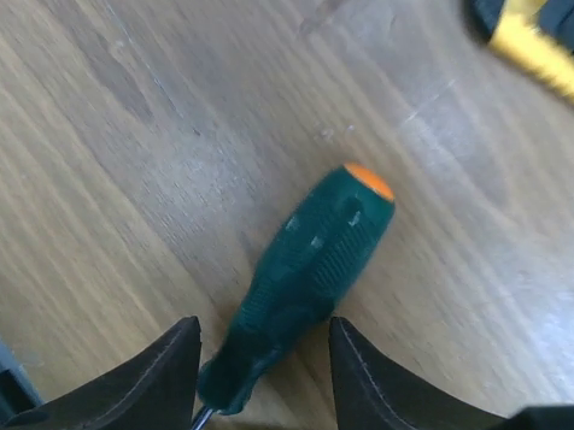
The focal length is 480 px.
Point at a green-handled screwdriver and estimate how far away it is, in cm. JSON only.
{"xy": [323, 246], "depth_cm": 13.2}
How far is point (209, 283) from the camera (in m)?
0.162
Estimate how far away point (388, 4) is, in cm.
13.7
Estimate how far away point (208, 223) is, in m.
0.158
